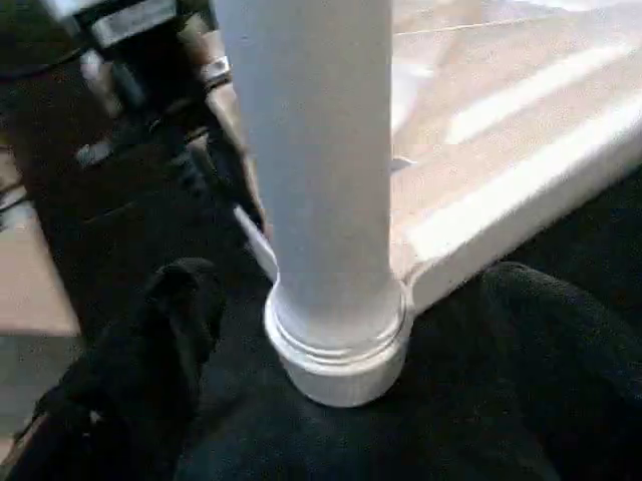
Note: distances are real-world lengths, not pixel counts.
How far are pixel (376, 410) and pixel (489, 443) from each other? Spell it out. Fifty millimetres
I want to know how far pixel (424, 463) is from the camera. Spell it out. One hundred sixty-six millimetres
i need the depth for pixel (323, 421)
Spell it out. One hundred eighty-three millimetres
